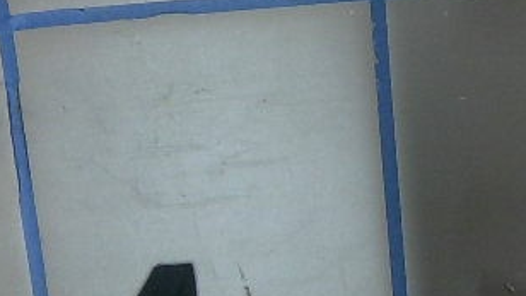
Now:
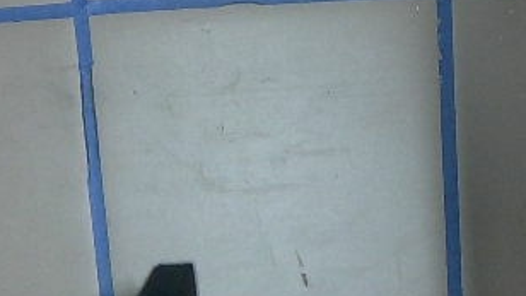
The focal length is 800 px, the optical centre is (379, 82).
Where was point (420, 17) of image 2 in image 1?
[355, 22]
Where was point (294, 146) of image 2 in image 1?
[231, 157]
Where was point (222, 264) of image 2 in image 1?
hidden
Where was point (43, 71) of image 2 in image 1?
out of view
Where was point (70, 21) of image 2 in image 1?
out of view
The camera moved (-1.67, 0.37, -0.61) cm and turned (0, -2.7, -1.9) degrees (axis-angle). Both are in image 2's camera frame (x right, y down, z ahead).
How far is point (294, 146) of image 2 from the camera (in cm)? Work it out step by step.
Match in image 1: (231, 157)
Lens distortion: small
Corrected for the turn = (231, 157) rotated by (0, 2.7, 1.9) degrees = (267, 152)
Parallax in x = 267 − 294 = -27 px
Pixels from centre = 267 − 379 = -112 px
Depth = (focal length × move right − pixels from centre × move ahead) / parallax = (800 × (-1.67) − (-112) × (-0.61)) / (-27) = (-1336 − 68.32) / (-27) = -1404.32 / (-27) = 52.0 cm
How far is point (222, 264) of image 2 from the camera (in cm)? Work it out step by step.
Match in image 1: hidden, so can't triangulate
Depth ≈ 54.4 cm
